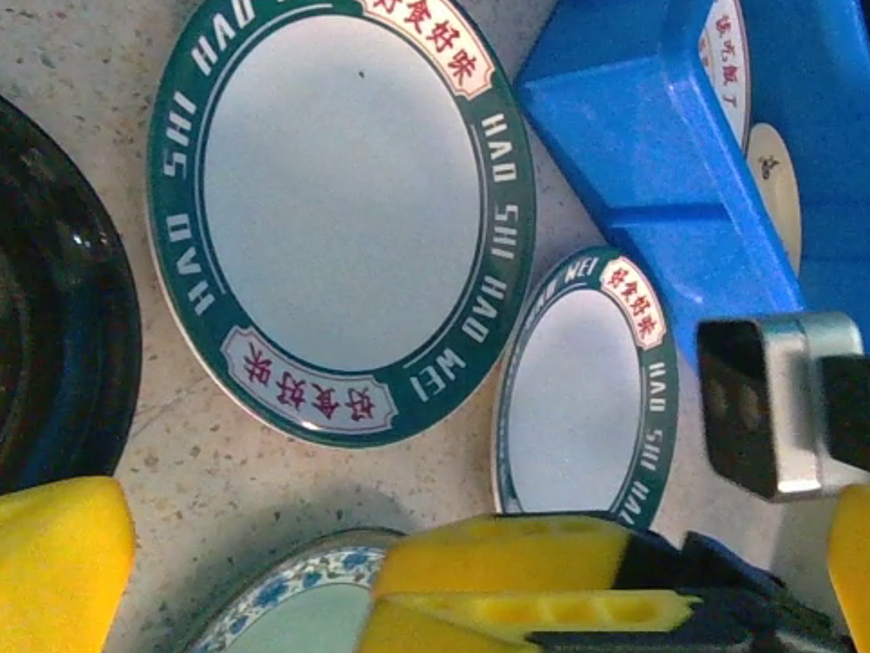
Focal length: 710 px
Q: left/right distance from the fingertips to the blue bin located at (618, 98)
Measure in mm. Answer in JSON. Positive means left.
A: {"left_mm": -60}
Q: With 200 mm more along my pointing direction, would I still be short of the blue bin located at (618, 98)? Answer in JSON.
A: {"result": true}
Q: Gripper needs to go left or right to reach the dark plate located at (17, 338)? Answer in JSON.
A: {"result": "left"}
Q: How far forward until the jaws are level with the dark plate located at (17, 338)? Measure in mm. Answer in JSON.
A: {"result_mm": 82}
